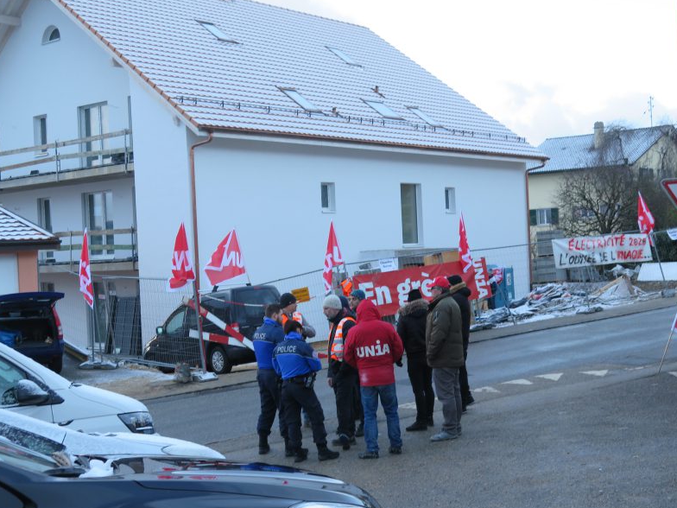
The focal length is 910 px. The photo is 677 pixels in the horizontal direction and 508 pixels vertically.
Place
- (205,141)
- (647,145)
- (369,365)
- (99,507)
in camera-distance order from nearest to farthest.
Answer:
(99,507) < (369,365) < (205,141) < (647,145)

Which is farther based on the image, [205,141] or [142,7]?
[142,7]

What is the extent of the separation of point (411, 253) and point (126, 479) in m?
24.5

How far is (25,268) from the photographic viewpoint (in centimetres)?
2003

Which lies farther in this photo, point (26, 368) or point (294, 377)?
point (294, 377)

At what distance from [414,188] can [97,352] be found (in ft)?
40.4

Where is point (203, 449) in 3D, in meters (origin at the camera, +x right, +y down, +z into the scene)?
(-0.91, 1.32, 6.12)

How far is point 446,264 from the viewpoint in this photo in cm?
2130

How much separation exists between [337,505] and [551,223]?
174 feet

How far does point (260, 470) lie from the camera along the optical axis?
4.56 metres

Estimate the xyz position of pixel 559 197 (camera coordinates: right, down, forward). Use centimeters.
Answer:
(1088, -279, 4490)

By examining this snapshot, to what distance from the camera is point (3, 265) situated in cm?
1972

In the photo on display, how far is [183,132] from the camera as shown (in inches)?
894

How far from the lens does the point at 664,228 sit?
124ft

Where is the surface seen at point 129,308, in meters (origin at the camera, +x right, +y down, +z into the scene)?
(-5.11, 1.34, 22.19)

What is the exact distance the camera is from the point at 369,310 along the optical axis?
32.0 feet

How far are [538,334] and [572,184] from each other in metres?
22.4

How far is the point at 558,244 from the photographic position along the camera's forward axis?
79.7 feet

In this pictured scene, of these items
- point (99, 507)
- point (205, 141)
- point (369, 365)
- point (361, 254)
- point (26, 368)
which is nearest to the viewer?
point (99, 507)

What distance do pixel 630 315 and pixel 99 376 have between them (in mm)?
12349

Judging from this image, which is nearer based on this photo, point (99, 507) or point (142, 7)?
point (99, 507)

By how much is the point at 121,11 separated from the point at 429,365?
66.7ft

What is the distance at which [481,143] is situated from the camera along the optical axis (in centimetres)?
3194
